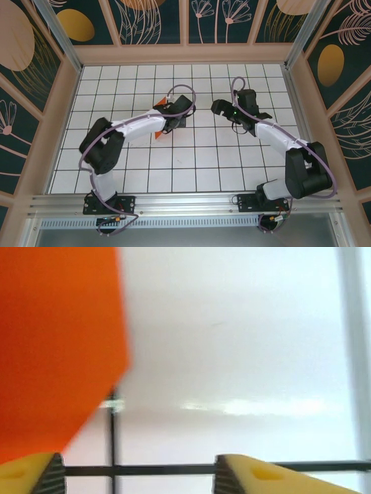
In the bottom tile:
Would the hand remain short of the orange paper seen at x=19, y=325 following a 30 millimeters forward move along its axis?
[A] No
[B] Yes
B
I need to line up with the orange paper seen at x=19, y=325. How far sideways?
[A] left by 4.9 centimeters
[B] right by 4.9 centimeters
A
